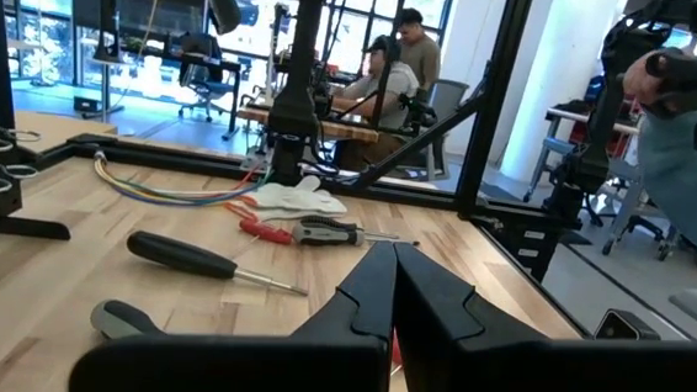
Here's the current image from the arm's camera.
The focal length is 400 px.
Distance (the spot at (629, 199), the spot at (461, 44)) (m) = 2.18
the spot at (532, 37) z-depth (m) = 4.12
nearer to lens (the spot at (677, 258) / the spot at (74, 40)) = spot at (677, 258)
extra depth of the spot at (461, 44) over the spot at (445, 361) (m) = 4.06
